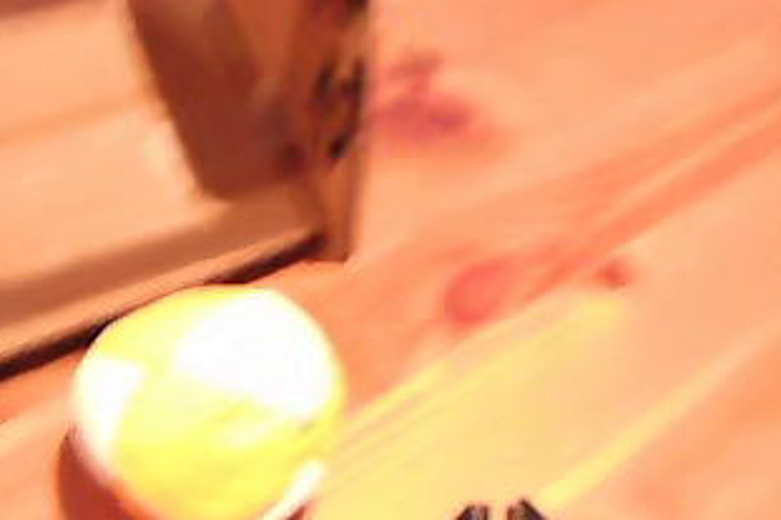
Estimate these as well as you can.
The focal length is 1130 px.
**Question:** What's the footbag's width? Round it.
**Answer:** 5 centimetres

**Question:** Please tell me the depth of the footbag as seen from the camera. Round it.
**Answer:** 22 centimetres

